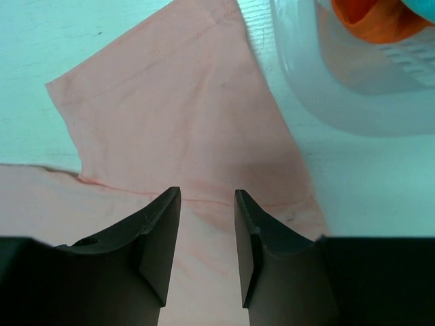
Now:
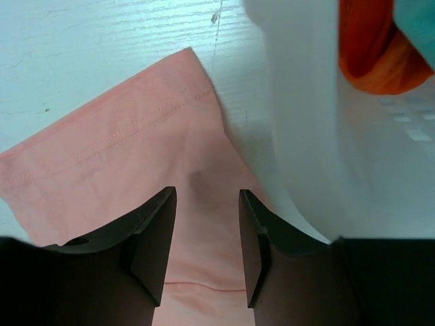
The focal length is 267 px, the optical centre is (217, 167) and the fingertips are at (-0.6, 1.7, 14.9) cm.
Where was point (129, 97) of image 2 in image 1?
[169, 19]
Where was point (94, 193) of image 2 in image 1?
[133, 111]
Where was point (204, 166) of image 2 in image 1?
[228, 82]
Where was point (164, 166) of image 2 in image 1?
[193, 83]
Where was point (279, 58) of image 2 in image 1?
out of view
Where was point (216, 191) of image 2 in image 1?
[238, 106]
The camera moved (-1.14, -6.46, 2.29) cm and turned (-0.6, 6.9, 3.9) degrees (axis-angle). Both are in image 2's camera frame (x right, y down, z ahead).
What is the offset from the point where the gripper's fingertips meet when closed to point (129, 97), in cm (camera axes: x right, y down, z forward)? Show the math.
Same point in image 1: (169, 19)
Lens distortion: small
Without the rotation = (169, 19) rotated by (0.6, -6.9, -3.9) degrees = (124, 15)
Shift in y = 15 − 97 = -82 px
Pixels from centre = 15 − 167 = -152 px
Depth = (focal length × move down − pixels from centre × move ahead) / shift = (267 × (-6.46) − (-152) × 2.29) / (-82) = (-1724.82 − (-348.08)) / (-82) = -1376.74 / (-82) = 16.8 cm
Right of the camera = (x − centre x) × depth / focal length = (129 − 217) × 16.8 / 267 = -5.5 cm
Down from the camera = (y − centre y) × depth / focal length = (97 − 167) × 16.8 / 267 = -4.4 cm
Offset = (right, down, depth) − fingertips = (-5.5, -4.4, 16.8) − (-0.6, 1.7, 14.9) = (-4.9, -6.1, 1.9) cm
Between the fingers? no
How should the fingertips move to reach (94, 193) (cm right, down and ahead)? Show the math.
Same point in image 1: (133, 111)
Lens distortion: small
Without the rotation = (133, 111) rotated by (0.6, -6.9, -3.9) degrees = (92, 113)
Shift in y = 113 − 193 = -80 px
Pixels from centre = 113 − 167 = -54 px
Depth = (focal length × move down − pixels from centre × move ahead) / shift = (267 × (-6.46) − (-54) × 2.29) / (-80) = (-1724.82 − (-123.66)) / (-80) = -1601.16 / (-80) = 20.0 cm
Right of the camera = (x − centre x) × depth / focal length = (94 − 217) × 20.0 / 267 = -9.2 cm
Down from the camera = (y − centre y) × depth / focal length = (193 − 167) × 20.0 / 267 = 1.9 cm
Offset = (right, down, depth) − fingertips = (-9.2, 1.9, 20.0) − (-0.6, 1.7, 14.9) = (-8.6, 0.2, 5.1) cm
Between the fingers? no
